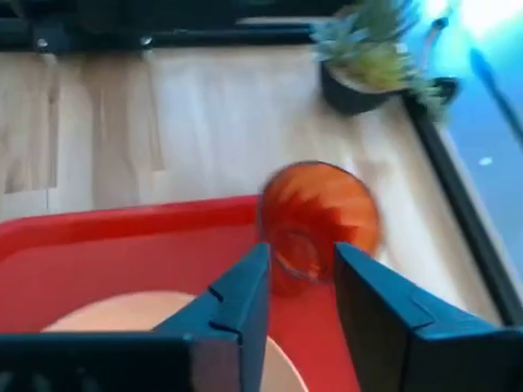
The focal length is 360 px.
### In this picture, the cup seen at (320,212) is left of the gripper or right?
Right

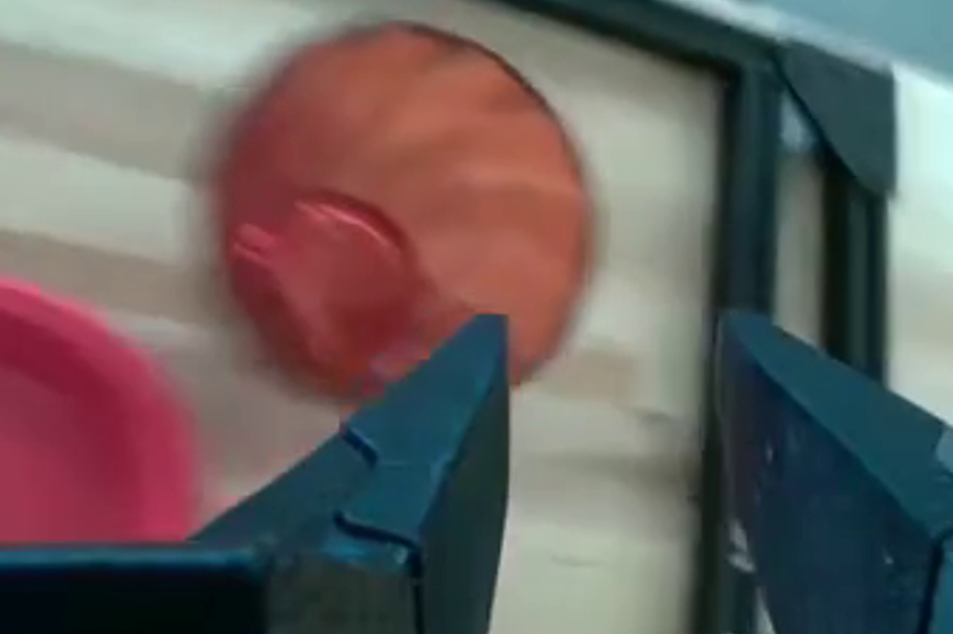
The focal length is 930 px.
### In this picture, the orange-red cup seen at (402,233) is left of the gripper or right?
Left

